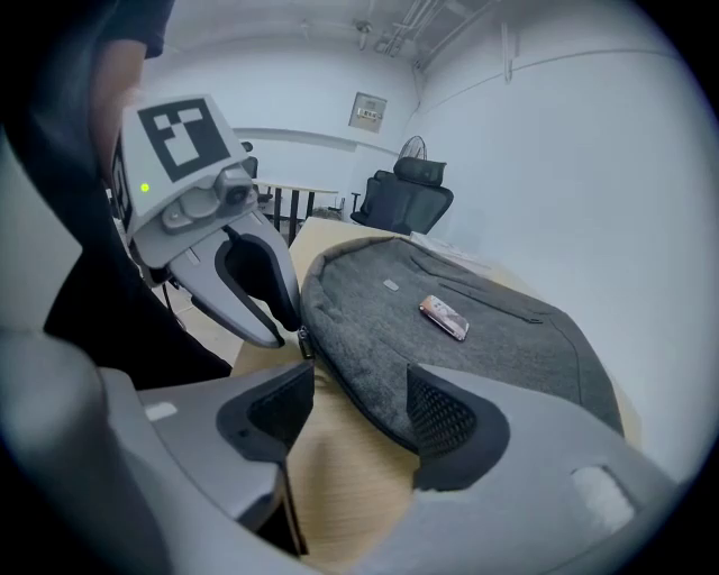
- Depth to the spot at [487, 207], please.
- 87.7 cm
- If I drew a straight line from the spot at [288, 300] to the spot at [238, 234], how long would it be?
- 7.3 cm
- How much extra distance from the camera does the spot at [404, 224] have compared with the spot at [321, 382]?
- 81.6 cm
- How much distance separates the camera from the spot at [398, 302]?
- 23.1 cm
- What is the depth value of the spot at [288, 300]?
- 15.1 cm
